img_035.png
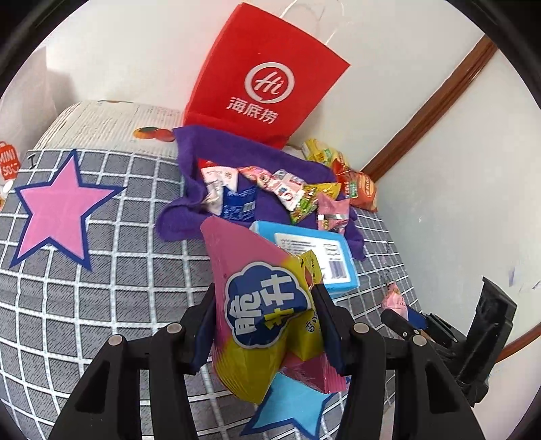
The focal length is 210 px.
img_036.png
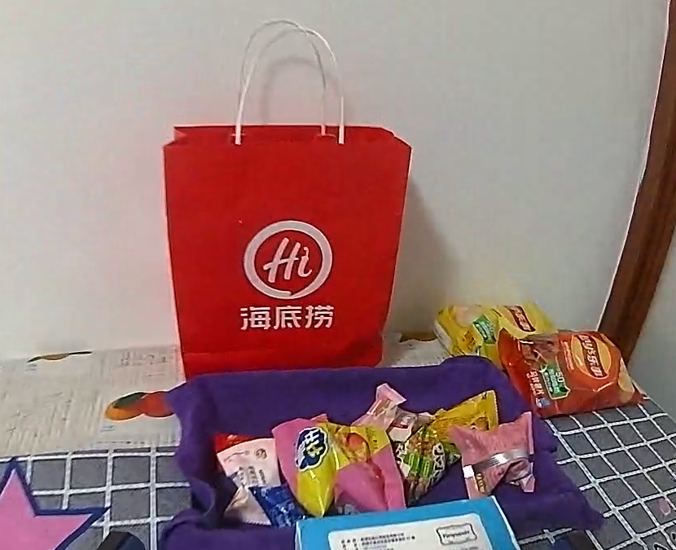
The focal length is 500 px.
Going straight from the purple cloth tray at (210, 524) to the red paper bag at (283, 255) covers 26 cm.
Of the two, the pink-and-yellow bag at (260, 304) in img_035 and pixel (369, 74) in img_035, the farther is pixel (369, 74) in img_035.
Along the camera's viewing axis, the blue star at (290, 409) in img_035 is 18 cm out.
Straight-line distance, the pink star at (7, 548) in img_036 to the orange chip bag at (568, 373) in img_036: 62 cm.
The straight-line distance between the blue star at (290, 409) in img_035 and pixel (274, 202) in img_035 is 31 cm.
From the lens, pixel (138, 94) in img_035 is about 31 cm away.
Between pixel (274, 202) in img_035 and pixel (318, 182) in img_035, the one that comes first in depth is pixel (274, 202) in img_035.
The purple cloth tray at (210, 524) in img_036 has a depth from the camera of 33 cm.
